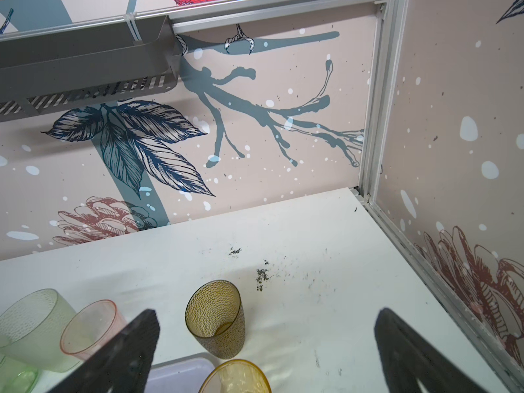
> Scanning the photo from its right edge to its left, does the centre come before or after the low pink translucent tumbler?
before
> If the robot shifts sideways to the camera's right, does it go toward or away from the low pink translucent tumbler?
away from
